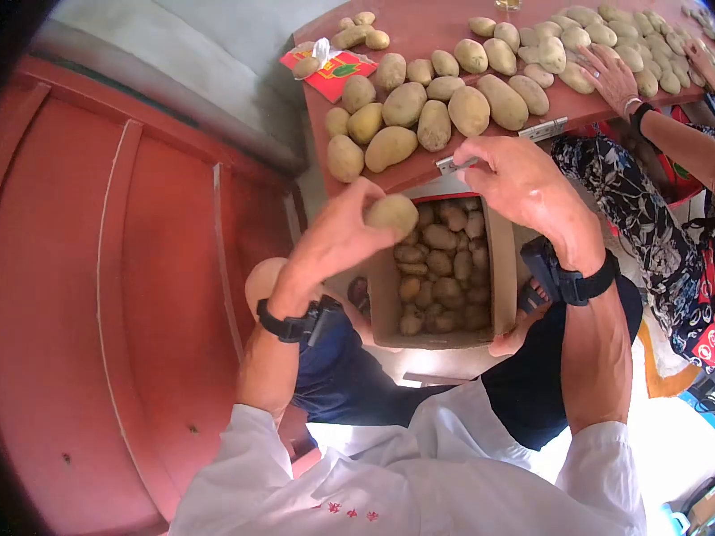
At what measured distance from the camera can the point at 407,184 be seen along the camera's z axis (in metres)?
0.445

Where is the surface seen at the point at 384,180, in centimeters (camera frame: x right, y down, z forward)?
(4.5, -14.8, 44.5)

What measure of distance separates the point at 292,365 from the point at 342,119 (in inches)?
16.60

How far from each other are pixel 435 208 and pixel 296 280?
55.0 cm

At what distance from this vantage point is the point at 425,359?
2.484 ft

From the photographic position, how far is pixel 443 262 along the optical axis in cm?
71.2

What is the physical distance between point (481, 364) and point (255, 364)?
1.993 feet

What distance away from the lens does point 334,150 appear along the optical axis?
429 mm

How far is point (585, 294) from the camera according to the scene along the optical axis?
172 mm

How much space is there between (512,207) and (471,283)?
0.503 metres

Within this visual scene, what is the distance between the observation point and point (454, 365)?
713mm

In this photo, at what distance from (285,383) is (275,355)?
6.0cm

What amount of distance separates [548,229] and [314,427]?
1.534 ft

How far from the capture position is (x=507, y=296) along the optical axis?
20.23 inches

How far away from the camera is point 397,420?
0.492 m

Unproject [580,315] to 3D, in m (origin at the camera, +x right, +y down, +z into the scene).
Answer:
(0.202, 0.043, 0.185)

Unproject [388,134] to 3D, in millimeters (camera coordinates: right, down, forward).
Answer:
(45, -211, 393)

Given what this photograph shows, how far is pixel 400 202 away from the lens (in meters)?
0.343
